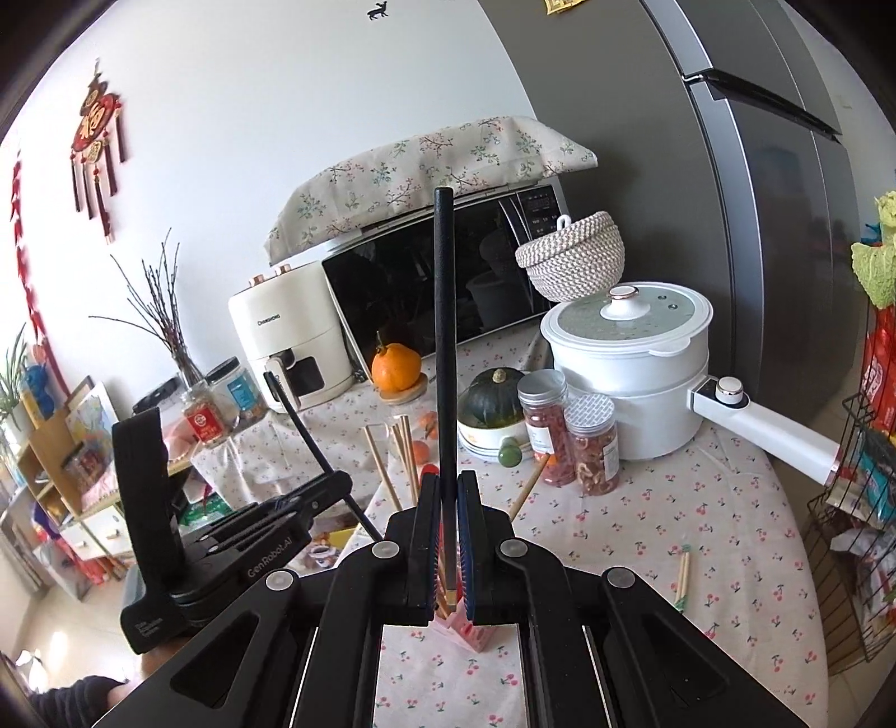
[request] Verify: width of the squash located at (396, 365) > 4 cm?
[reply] Yes
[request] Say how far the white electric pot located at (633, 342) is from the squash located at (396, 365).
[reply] 33 cm
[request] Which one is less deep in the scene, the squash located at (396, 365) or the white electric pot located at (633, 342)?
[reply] The white electric pot
